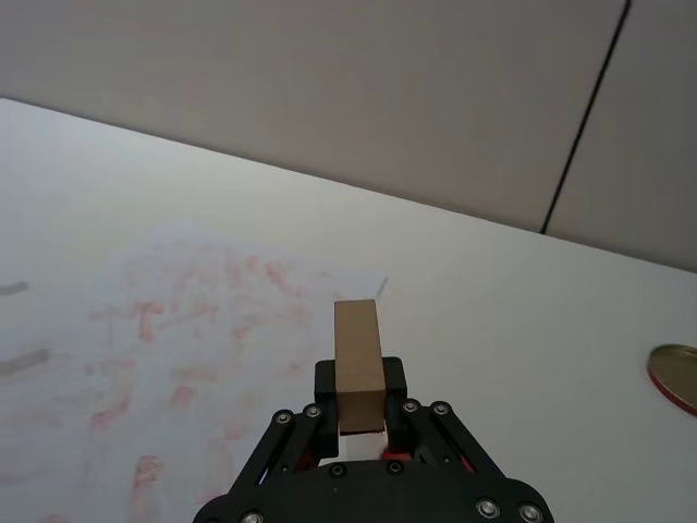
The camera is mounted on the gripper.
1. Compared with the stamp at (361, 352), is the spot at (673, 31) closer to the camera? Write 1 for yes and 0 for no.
0
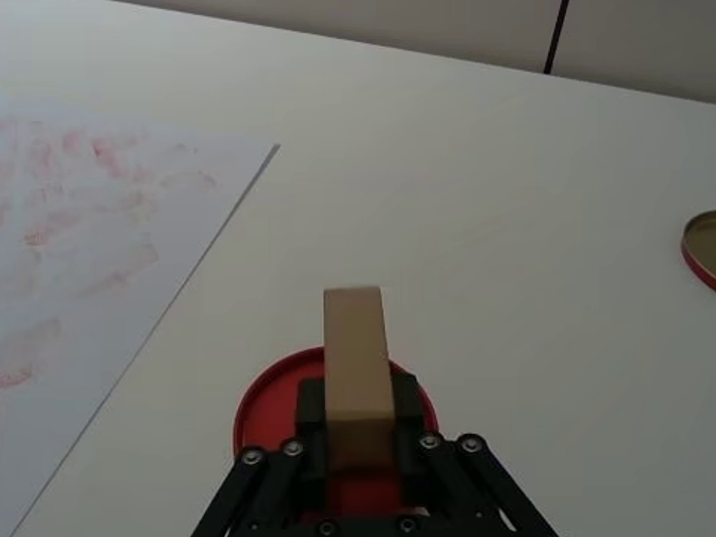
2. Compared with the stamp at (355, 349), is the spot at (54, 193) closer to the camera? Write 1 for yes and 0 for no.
0
